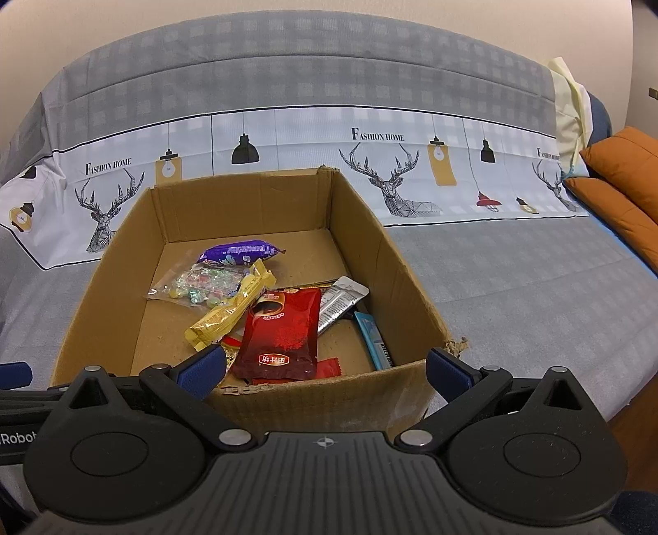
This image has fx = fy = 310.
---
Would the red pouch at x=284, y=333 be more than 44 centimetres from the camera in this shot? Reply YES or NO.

NO

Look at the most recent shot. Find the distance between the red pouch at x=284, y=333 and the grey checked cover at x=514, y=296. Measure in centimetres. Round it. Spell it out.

thirty-five centimetres

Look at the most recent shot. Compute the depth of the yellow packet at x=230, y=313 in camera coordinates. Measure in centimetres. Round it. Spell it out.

twenty-nine centimetres

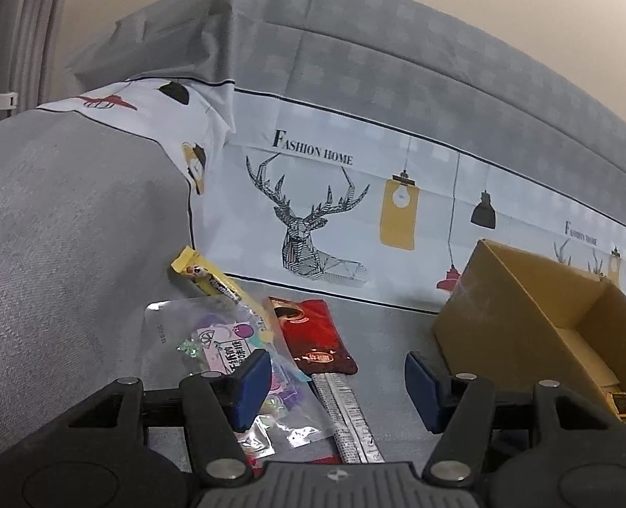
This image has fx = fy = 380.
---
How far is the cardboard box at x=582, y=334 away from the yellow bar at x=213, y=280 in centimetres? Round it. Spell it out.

fifty-five centimetres

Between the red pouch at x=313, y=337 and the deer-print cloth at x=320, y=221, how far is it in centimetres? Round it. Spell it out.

twenty-three centimetres

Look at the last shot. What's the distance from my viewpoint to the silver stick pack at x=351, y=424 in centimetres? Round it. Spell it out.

twenty-nine centimetres

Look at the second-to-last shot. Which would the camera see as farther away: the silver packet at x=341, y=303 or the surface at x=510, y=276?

the surface at x=510, y=276

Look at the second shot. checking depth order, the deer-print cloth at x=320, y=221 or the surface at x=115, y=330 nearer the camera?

the surface at x=115, y=330

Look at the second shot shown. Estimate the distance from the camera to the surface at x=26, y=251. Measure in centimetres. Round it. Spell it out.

fourteen centimetres

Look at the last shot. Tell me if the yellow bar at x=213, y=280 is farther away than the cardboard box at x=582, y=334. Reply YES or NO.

NO

